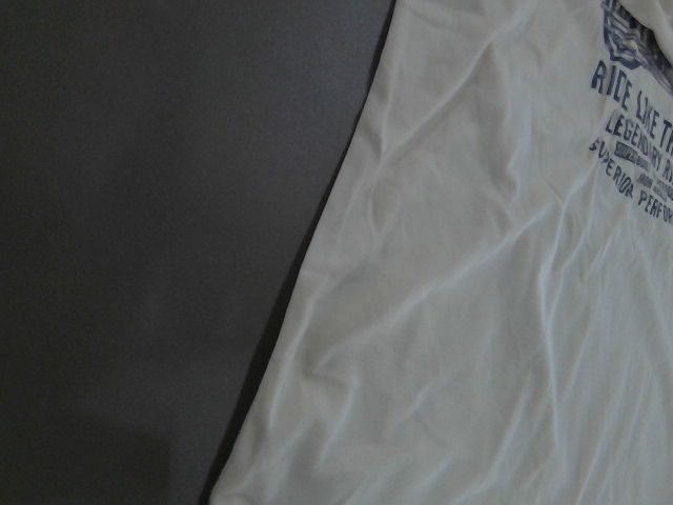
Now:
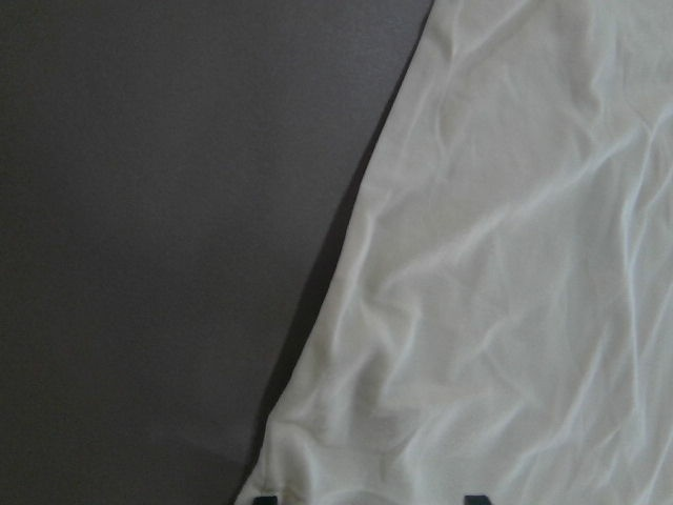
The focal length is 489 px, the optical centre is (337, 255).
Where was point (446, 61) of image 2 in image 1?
[377, 155]
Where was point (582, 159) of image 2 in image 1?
[501, 231]
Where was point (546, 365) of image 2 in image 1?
[473, 418]
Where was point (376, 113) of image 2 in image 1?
[314, 205]
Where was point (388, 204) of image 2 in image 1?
[325, 286]
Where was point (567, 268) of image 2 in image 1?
[490, 329]
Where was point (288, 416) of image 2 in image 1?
[230, 489]
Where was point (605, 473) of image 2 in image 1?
out of view
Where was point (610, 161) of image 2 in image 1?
[527, 231]
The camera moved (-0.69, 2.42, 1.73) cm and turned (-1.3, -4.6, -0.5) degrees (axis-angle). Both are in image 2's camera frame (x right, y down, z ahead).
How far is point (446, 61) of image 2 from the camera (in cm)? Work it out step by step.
Same point in image 1: (377, 155)
Lens distortion: small
Without the rotation = (377, 155) rotated by (1.3, 4.6, 0.5) degrees = (418, 143)
Parallax in y = 143 - 61 = 82 px
Pixels from centre = 143 - 255 = -112 px
Depth = (focal length * move down - pixels from centre * move ahead) / parallax = (489 * 2.42 - (-112) * 1.73) / 82 = (1183.38 - (-193.76)) / 82 = 1377.14 / 82 = 16.8 cm
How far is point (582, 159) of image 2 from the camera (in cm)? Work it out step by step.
Same point in image 1: (501, 231)
Lens distortion: small
Without the rotation = (501, 231) rotated by (1.3, 4.6, 0.5) degrees = (547, 221)
Parallax in y = 221 - 159 = 62 px
Pixels from centre = 221 - 255 = -34 px
Depth = (focal length * move down - pixels from centre * move ahead) / parallax = (489 * 2.42 - (-34) * 1.73) / 62 = (1183.38 - (-58.82)) / 62 = 1242.2 / 62 = 20.0 cm
